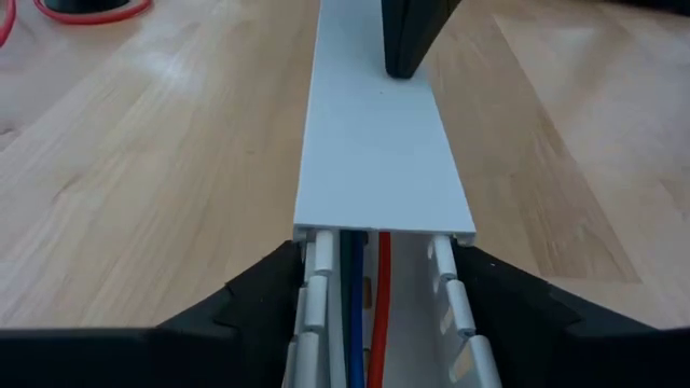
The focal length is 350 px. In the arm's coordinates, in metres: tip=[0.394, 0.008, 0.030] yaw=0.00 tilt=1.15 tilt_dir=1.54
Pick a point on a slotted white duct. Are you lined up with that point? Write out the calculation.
Slotted white duct: at (417, 313)
Spot straight below the gripper: (380, 258)
Gap right in the picture: about 0.018 m
Gap up in the picture: about -0.003 m
Picture right, in the arm's axes = (cos(yaw), sin(yaw)) = (cos(0.00), sin(0.00)) = (1.000, 0.000)
Picture up, in the arm's axes = (-sin(yaw), cos(yaw)) = (0.000, 1.000)
Move = gap right * picture right + gap up * picture up = 0.018 * (1.000, 0.000) + (-0.003) * (0.000, 1.000) = (0.018, -0.003) m
New position = tip + move = (0.394, 0.008) + (0.018, -0.003) = (0.412, 0.005) m
Distance to move = sqrt(0.018^2 + (-0.003)^2) = 0.018 m
Lined up (within 0.02 m)? 0.018 < 0.02, so yes
